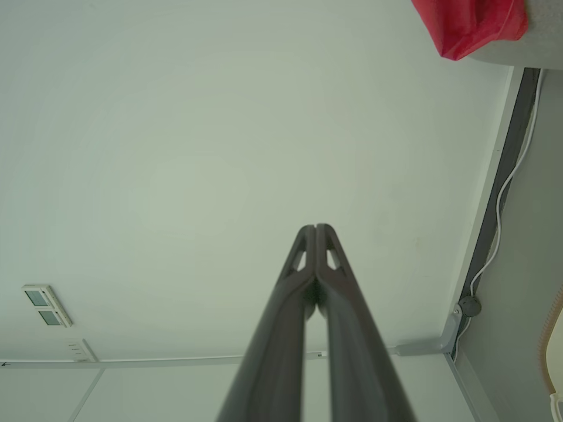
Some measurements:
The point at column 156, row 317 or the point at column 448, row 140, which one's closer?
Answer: the point at column 448, row 140
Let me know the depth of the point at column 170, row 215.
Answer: about 69.1 cm
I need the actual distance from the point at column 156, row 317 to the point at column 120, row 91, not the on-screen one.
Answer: about 60.5 cm
